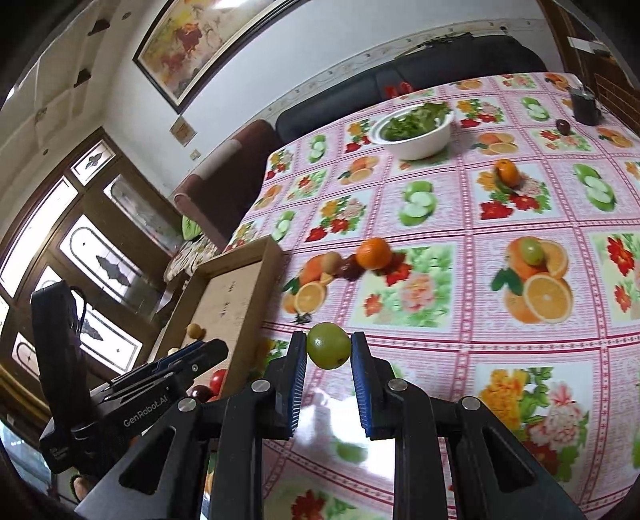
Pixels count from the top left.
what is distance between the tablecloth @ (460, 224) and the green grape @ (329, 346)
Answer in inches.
7.9 inches.
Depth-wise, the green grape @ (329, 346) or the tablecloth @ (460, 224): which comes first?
The green grape.
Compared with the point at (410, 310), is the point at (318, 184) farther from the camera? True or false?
True.
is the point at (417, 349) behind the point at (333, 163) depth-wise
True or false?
False.
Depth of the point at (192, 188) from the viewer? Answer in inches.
47.2 inches.
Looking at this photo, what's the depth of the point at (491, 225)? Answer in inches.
8.1 inches.
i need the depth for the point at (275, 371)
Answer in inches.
3.4 inches.
